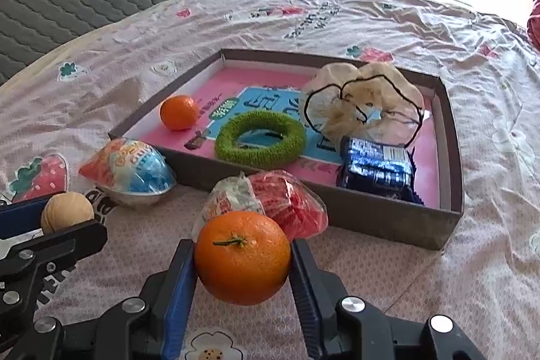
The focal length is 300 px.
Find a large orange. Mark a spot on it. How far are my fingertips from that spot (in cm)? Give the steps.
Where the fingertips would meet: pixel (247, 253), depth ≈ 12.9 cm
Large orange: pixel (243, 250), depth ≈ 10.3 cm
Ahead = object depth − fingertip depth = 10.3 − 12.9 = -2.6 cm
Right of the fingertips ≈ -0.2 cm
Down from the fingertips ≈ -0.8 cm
Total distance = √(ahead² + right² + down²) = √((-2.6)² + (-0.2)² + (-0.8)²) = 2.7 cm
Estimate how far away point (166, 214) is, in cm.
22.7
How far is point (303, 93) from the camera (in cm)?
26.2
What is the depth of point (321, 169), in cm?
24.5
